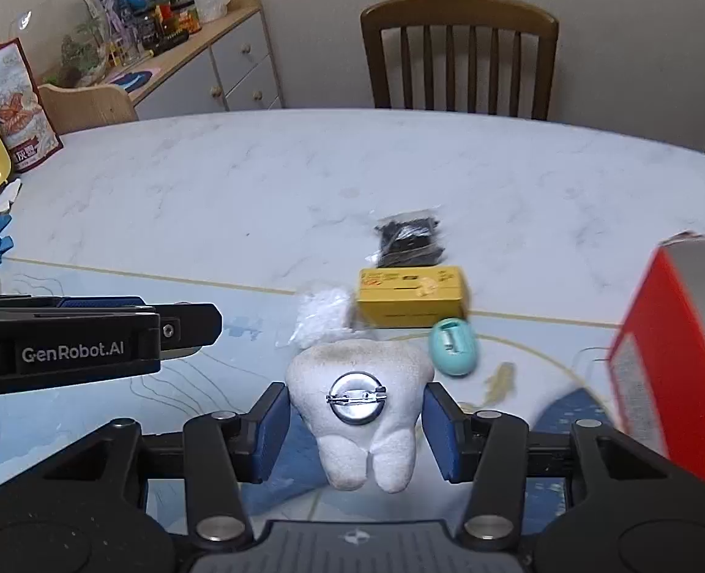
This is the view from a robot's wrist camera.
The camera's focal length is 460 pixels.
**Question:** how far the point at column 23, row 220 from the point at column 360, row 61
Give it in inches. Format: JSON
**Answer:** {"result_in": 36.5}

**Question:** Say the depth of the point at column 23, row 220. Give it in inches. Format: JSON
**Answer:** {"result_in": 20.5}

**Question:** Which is nearest the camera out of the point at column 240, row 423 and the point at column 360, row 61? Format: JSON
**Answer:** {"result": "point at column 240, row 423"}

**Question:** How far would I have to move to get from the point at column 405, row 80 to the point at column 240, row 423 in a straight line (inches)? Format: JSON
**Answer:** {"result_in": 42.7}

**Question:** What's the depth of the point at column 405, row 80 in this frame (inches)? Format: JSON
**Answer:** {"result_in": 40.7}

**Question:** Is the point at column 509, row 213 or is the point at column 596, row 317 the farther one from the camera? Format: JSON
**Answer:** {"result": "point at column 509, row 213"}

**Question:** Distance of the point at column 359, row 210 from the lens (inches)? Format: JSON
**Answer:** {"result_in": 16.5}

**Question:** Next, the distance between the point at column 596, row 317 and the point at column 359, row 210. Give it in inches. Format: JSON
**Answer:** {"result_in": 9.0}

